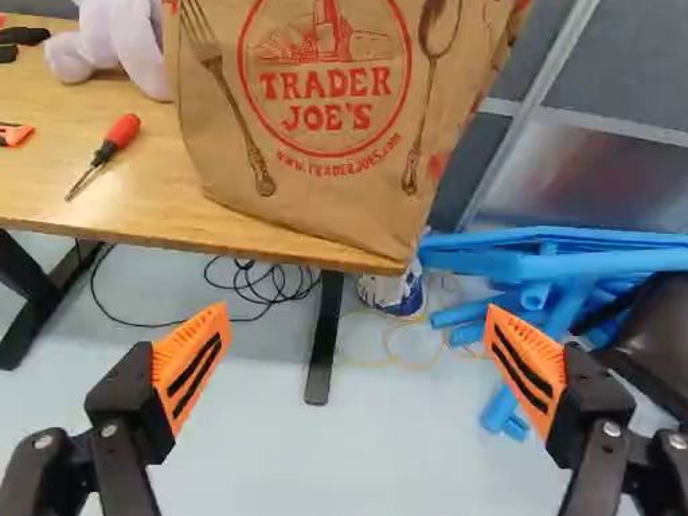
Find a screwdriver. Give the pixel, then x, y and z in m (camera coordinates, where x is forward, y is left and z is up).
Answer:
(106, 155), at (0.441, 0.322, 0.140)

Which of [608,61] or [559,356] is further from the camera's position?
[608,61]

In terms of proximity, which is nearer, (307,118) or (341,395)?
(307,118)

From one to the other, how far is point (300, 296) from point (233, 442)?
1.511 feet

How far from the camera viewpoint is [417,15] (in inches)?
11.11

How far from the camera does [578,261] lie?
2.493 ft

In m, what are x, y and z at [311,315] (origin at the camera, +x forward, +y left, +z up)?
(1.085, 0.108, -0.190)

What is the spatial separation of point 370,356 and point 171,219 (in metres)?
0.775

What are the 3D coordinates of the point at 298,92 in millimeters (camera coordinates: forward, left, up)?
(341, 48, 178)

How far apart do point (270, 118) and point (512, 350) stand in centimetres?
32.6

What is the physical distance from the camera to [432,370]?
100.9 centimetres

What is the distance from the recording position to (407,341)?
3.481 ft

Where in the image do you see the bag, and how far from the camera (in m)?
(319,200), 0.376 m

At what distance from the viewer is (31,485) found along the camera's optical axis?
0.094m

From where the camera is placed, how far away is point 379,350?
1.034m

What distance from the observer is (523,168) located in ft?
3.399

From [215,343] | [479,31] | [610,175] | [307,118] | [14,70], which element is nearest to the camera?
[215,343]

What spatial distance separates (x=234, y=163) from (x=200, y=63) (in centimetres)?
10.4

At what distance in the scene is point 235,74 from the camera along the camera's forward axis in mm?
334
